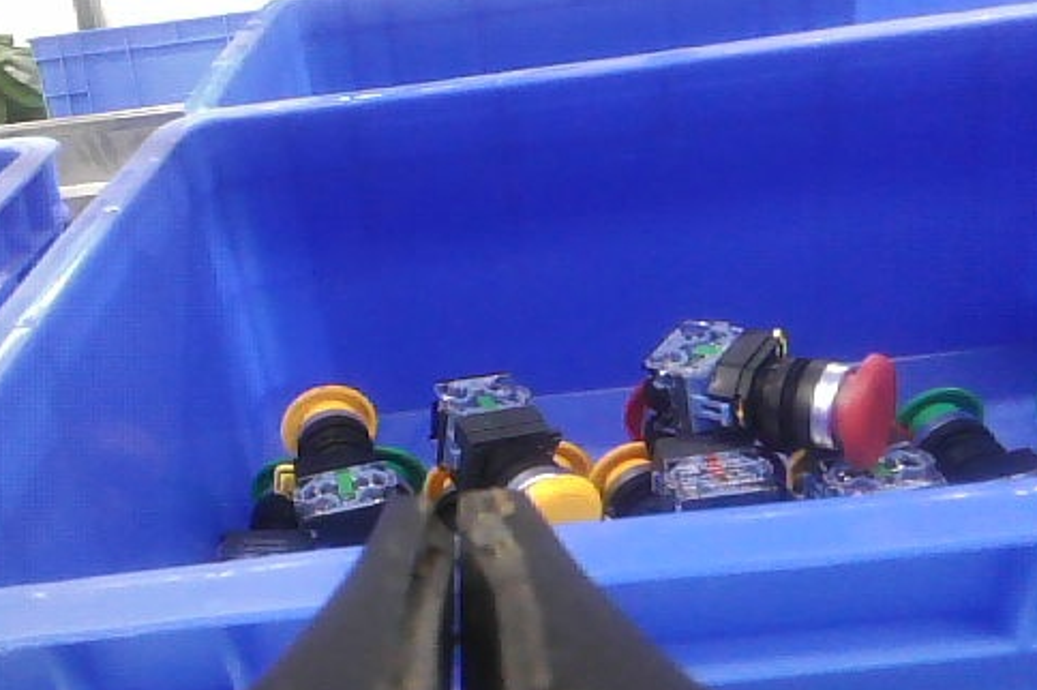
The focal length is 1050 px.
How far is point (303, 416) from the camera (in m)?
0.42
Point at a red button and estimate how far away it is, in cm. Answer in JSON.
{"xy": [862, 406], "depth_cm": 34.3}
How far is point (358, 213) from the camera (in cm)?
46.8
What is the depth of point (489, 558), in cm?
10.0
